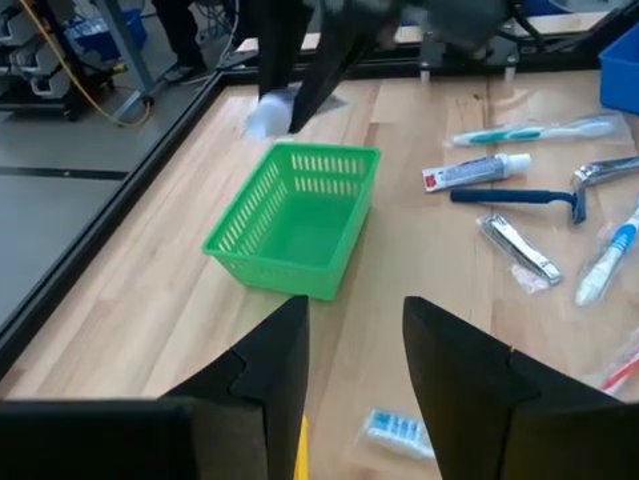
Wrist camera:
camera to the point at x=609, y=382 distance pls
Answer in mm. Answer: approx. 271 mm
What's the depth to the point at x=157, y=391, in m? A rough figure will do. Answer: approx. 0.32 m
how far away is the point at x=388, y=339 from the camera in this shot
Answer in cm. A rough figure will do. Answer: approx. 32 cm
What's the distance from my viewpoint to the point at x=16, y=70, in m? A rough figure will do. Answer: approx. 2.55 m
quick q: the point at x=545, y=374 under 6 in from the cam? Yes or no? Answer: yes
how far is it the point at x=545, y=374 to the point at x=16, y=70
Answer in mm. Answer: approx. 3266 mm
